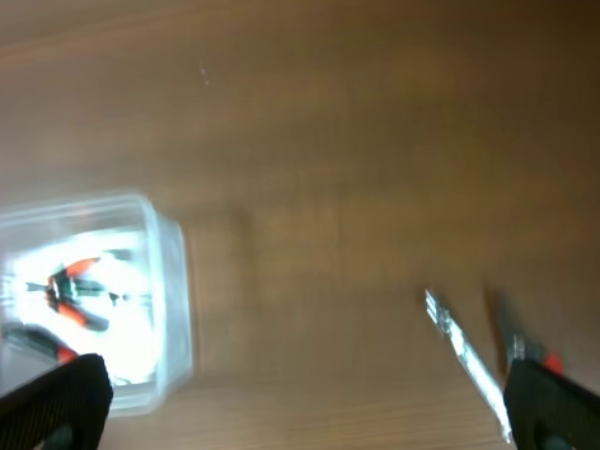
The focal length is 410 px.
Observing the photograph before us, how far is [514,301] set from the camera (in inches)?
16.29

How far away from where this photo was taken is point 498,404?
0.397 metres

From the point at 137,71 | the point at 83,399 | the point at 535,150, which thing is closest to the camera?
the point at 83,399

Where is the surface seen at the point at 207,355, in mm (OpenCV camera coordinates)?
(-97, 138, 439)

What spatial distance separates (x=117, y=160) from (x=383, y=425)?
418 millimetres

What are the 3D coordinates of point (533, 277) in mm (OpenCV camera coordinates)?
(239, 54, 416)

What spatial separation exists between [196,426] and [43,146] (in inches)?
14.95

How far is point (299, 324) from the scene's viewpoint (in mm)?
434

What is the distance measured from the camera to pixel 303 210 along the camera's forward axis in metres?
0.458

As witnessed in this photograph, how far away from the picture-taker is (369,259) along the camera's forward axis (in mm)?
439

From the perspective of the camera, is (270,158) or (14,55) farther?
(14,55)

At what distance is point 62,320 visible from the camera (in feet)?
1.524

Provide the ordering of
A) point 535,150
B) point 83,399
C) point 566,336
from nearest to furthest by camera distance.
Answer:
point 83,399
point 566,336
point 535,150

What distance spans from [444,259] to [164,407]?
13.06 inches

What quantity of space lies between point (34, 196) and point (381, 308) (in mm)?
429

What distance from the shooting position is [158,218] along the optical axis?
475 millimetres

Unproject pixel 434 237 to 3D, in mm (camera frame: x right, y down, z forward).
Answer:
(143, 13, 436)

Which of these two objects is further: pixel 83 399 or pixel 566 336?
pixel 566 336

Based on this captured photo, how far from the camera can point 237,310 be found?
1.458ft

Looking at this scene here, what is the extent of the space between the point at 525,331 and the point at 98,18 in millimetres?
625

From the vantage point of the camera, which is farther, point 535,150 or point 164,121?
point 164,121

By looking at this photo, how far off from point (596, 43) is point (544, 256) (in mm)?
256

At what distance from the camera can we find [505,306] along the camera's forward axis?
41.4cm
